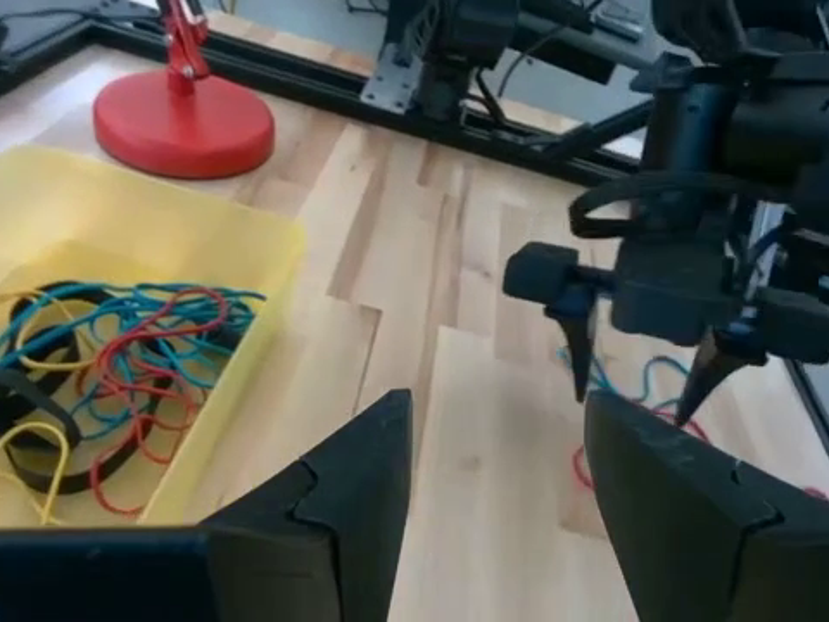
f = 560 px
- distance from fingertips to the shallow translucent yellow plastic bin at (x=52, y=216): 0.391 metres
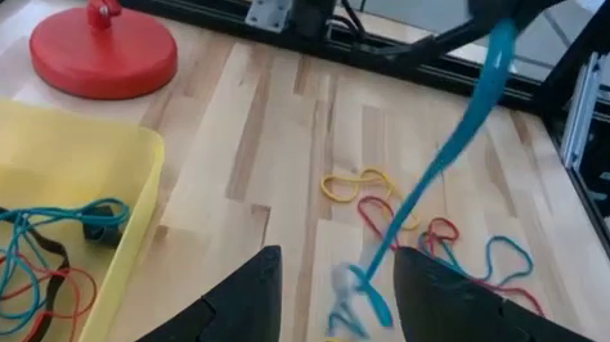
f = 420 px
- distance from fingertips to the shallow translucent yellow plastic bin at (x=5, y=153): 0.346 metres
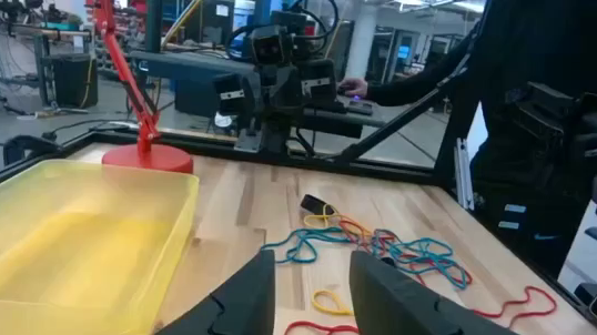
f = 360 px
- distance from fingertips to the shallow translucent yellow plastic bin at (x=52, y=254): 0.278 metres
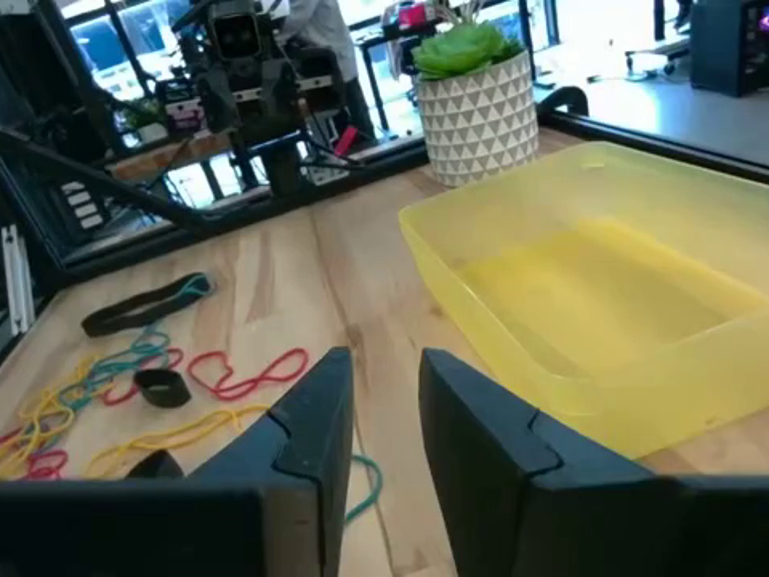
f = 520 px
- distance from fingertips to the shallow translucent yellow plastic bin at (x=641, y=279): 0.323 metres
